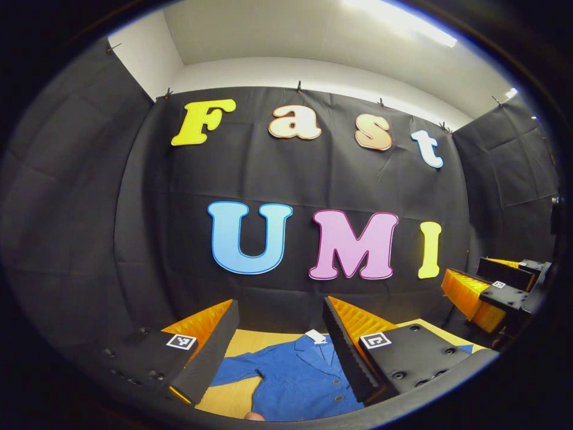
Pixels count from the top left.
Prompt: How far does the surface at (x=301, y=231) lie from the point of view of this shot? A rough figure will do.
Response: ~772 mm.

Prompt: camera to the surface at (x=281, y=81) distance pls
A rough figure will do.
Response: ~957 mm.

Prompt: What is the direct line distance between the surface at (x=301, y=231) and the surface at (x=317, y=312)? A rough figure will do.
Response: ~416 mm.

